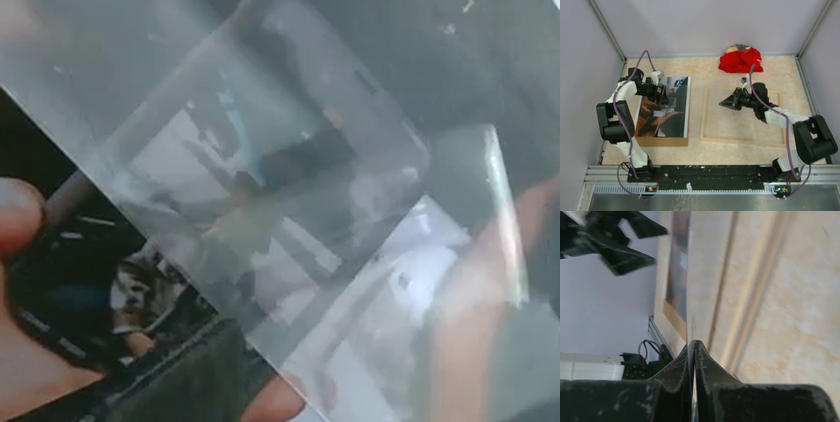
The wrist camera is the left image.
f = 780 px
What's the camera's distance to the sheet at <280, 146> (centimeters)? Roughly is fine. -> 22cm.
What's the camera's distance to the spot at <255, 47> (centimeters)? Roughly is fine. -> 21cm.
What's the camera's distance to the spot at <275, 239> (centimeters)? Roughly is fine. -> 22cm.
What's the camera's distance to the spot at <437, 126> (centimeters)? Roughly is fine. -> 22cm.
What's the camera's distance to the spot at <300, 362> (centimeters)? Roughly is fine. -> 22cm.
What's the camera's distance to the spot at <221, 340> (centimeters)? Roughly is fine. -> 14cm.
